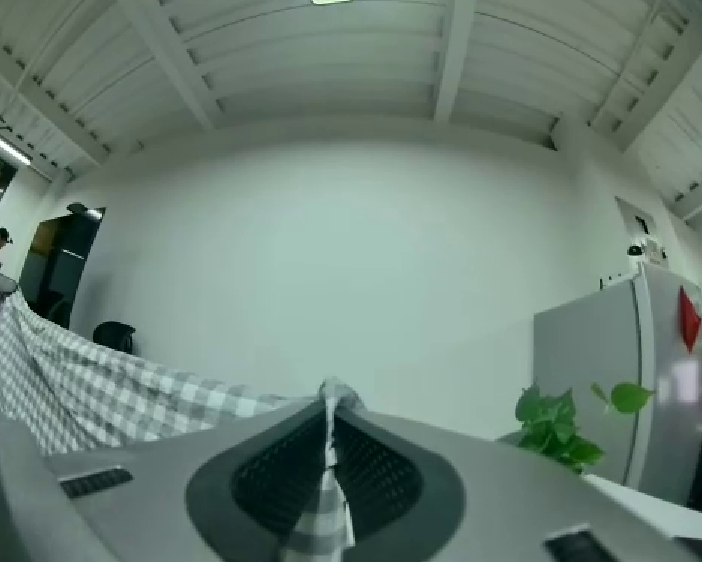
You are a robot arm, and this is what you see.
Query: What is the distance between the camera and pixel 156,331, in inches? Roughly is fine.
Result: Roughly 36 in
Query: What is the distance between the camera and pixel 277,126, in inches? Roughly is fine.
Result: Roughly 53 in
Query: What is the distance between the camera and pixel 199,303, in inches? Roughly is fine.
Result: Roughly 37 in
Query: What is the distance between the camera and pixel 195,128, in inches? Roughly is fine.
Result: Roughly 57 in
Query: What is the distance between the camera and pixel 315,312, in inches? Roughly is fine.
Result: Roughly 36 in
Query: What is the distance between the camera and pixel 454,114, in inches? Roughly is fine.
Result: Roughly 52 in
